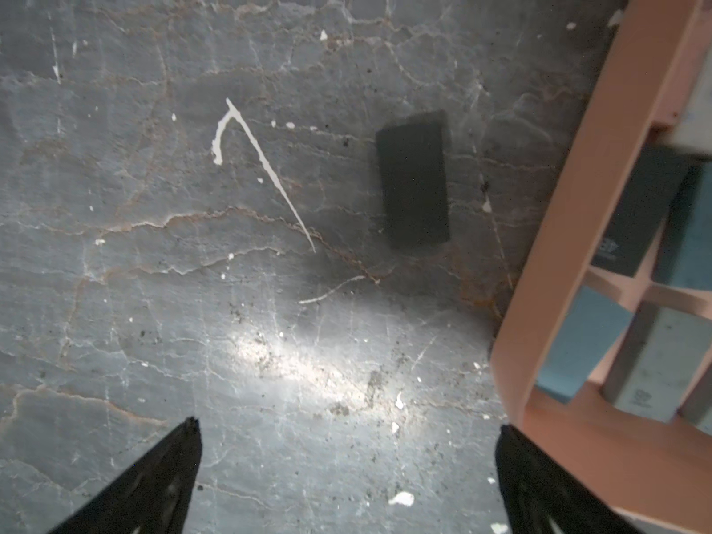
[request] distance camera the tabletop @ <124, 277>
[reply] 5.6 inches from the camera.
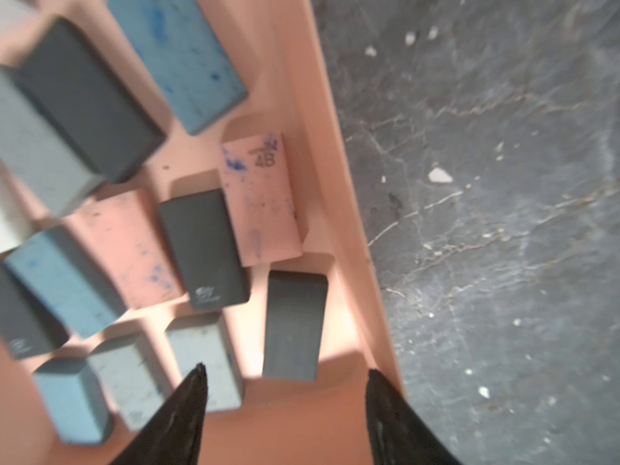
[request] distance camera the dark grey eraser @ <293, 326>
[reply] 4.6 inches from the camera.
